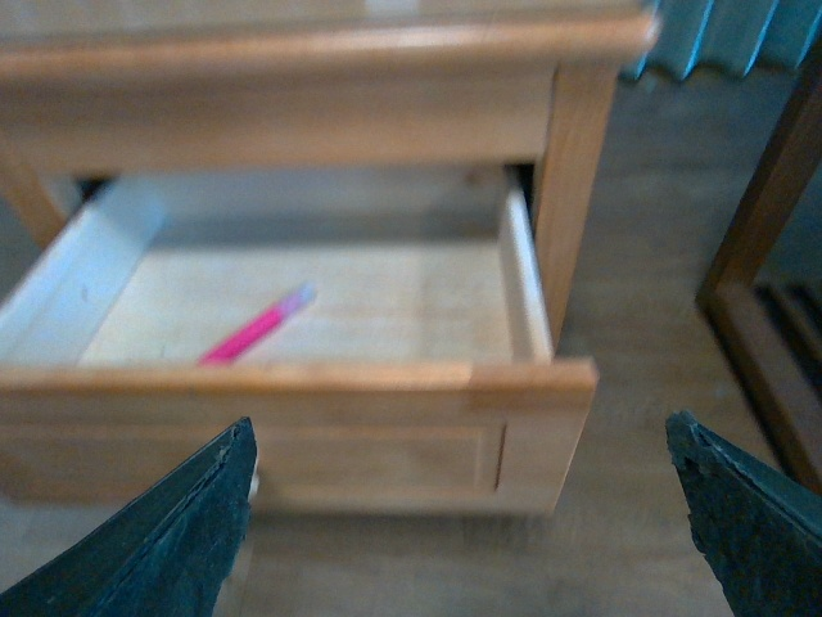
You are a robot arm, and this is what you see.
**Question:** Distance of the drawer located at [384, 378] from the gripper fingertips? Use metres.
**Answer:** 0.137 m

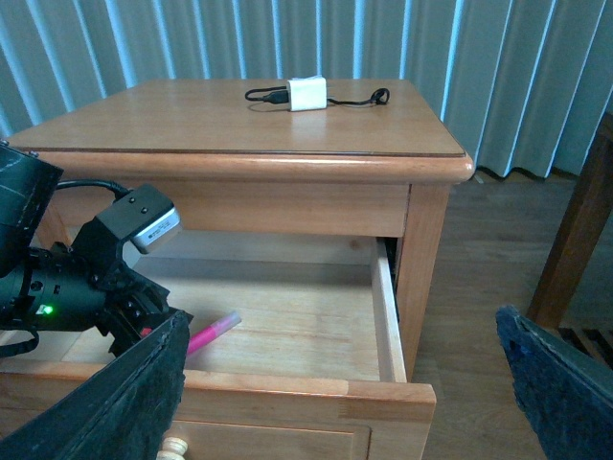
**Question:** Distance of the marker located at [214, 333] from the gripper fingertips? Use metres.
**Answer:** 0.354 m

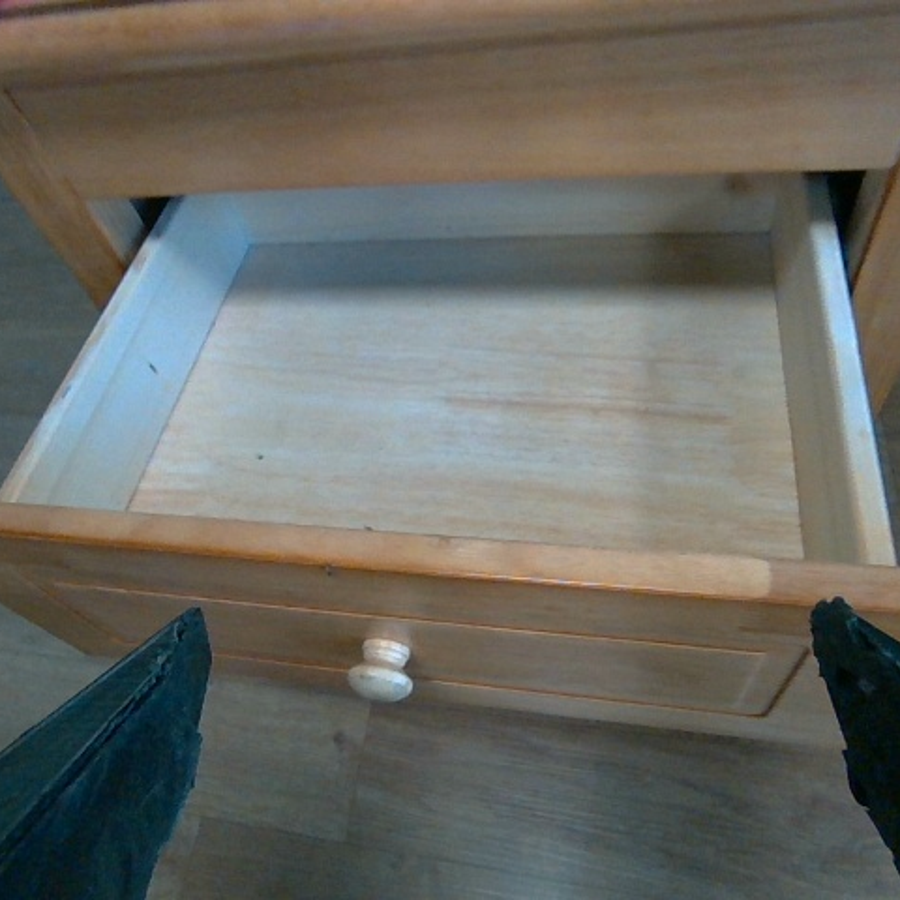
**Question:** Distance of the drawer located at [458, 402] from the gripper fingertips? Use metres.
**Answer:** 0.308 m

